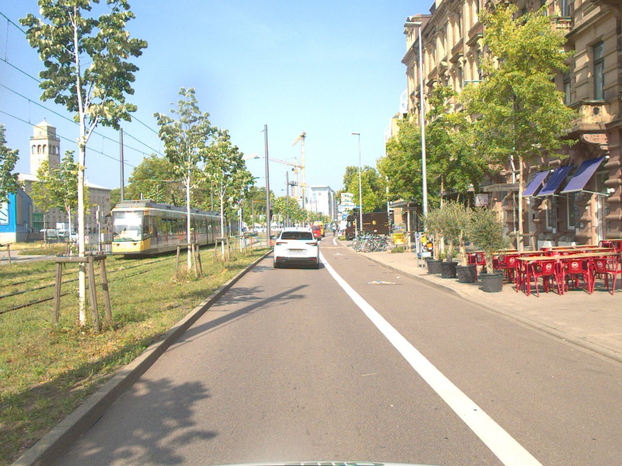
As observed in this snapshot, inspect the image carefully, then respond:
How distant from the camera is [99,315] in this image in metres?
8.63

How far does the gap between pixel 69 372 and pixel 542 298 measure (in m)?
9.91

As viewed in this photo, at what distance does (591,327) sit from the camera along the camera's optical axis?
9570mm

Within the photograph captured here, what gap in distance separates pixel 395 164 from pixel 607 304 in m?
24.4

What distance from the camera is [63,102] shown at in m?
9.03

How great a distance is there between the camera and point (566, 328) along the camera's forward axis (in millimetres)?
9603

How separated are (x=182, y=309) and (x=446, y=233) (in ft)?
26.0

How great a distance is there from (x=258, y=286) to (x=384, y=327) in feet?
25.1

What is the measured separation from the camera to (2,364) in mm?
7162

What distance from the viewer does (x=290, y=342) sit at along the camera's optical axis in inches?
340

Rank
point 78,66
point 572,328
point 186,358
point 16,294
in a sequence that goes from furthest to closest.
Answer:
point 16,294 > point 572,328 > point 78,66 > point 186,358

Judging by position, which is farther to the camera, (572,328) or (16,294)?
(16,294)

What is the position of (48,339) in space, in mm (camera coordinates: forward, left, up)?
(8463, 3558, -1375)

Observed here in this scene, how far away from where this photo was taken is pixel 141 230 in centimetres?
3891

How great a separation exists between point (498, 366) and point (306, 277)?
13.5 meters

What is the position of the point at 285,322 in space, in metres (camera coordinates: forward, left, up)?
(10.51, 0.43, -1.42)

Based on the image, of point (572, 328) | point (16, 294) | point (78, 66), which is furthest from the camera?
point (16, 294)

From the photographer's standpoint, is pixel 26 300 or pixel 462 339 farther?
pixel 26 300

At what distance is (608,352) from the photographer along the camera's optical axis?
786 centimetres

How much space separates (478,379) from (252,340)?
3.42 m

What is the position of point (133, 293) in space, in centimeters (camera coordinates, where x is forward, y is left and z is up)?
(1630, 463, -151)

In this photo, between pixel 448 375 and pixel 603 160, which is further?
pixel 603 160

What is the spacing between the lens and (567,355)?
7843mm
